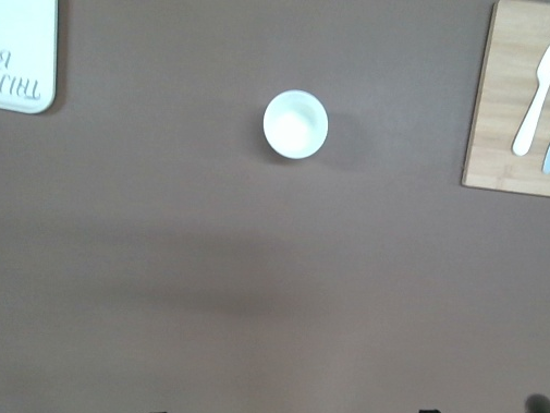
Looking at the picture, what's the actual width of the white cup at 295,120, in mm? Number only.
76

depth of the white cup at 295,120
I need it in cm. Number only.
52.6

